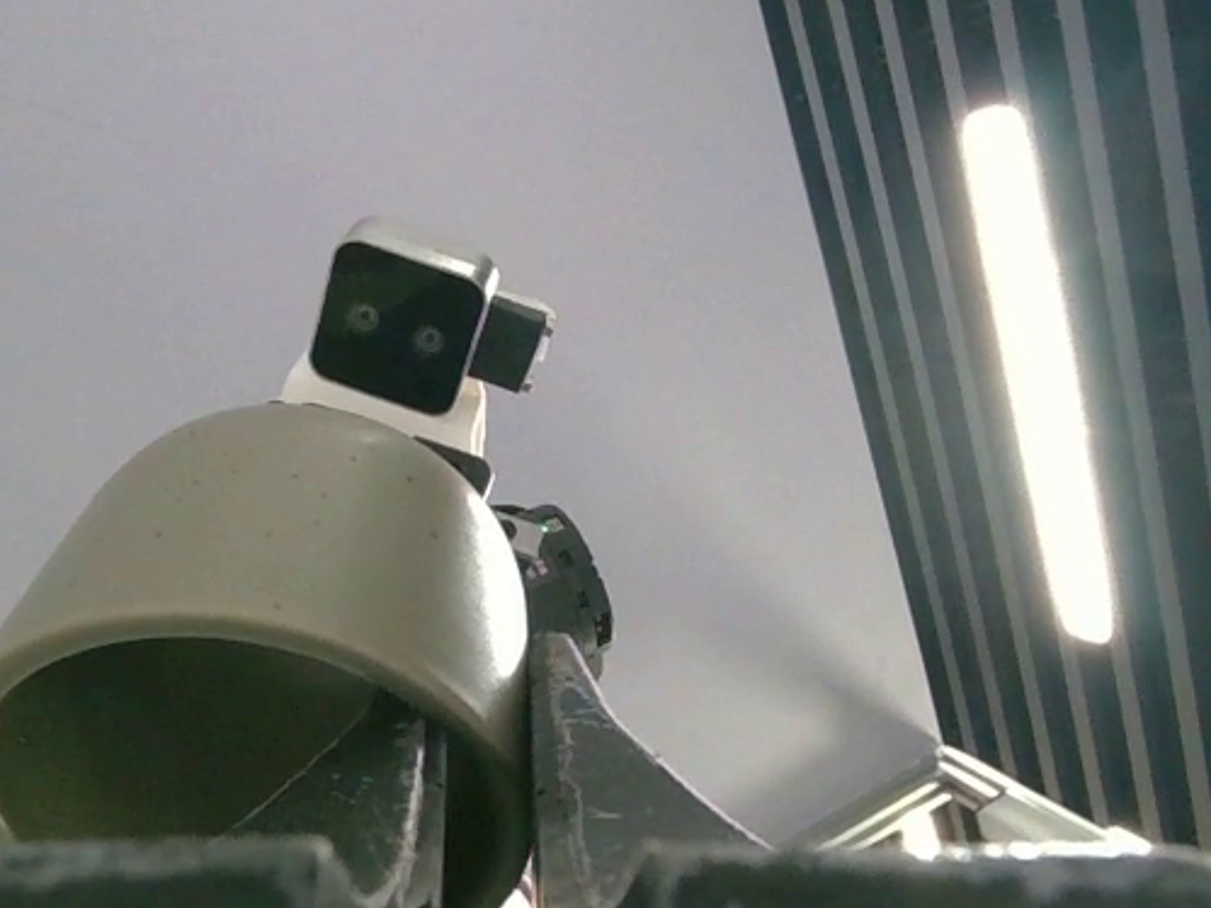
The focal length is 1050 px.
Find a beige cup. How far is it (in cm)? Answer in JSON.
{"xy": [280, 576], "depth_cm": 10.3}
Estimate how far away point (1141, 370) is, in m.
2.117
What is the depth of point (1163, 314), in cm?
202.3
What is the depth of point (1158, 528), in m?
2.255
